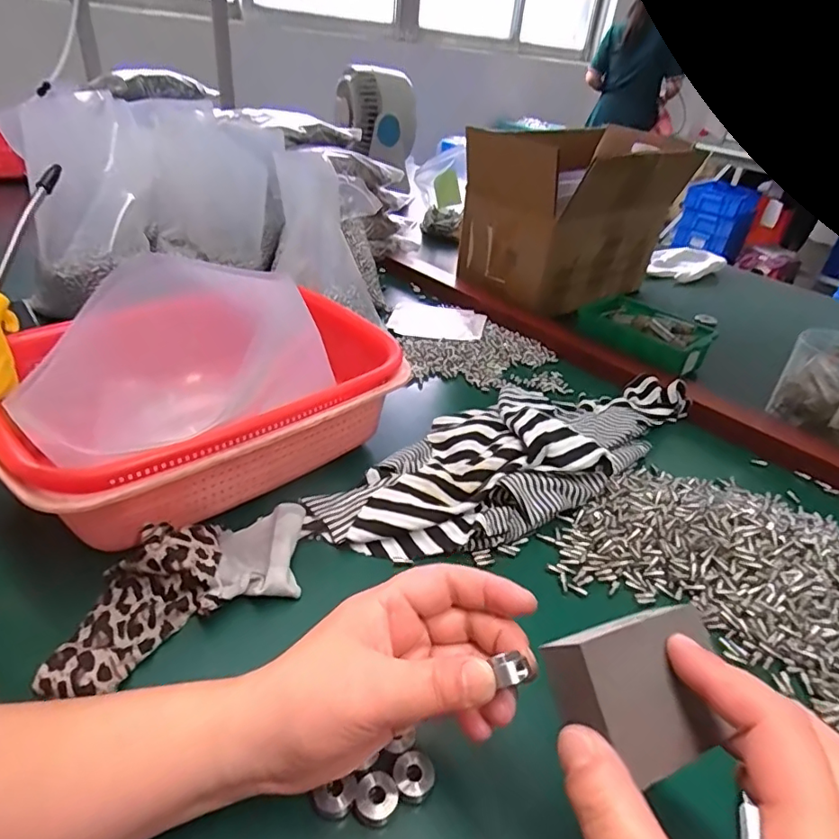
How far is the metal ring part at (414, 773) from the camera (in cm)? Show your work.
Edge pixels: (413, 749), (413, 804)
Real size ≈ 2.7 cm
Size in the image = 804 - 749 = 55 px
Focal length ≈ 540 px
Depth = focal length × real size / size in the image = 540 × 2.7 / 55 = 26.5 cm
